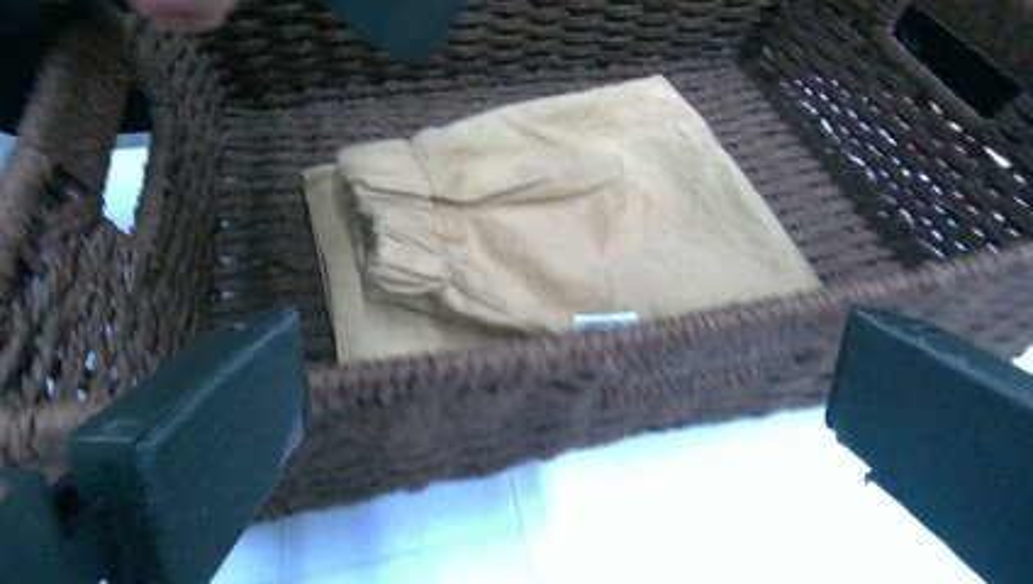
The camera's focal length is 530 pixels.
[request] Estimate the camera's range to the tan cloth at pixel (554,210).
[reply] approx. 0.273 m
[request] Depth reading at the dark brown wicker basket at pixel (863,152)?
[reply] approx. 0.316 m
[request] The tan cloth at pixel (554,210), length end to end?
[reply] approx. 0.220 m
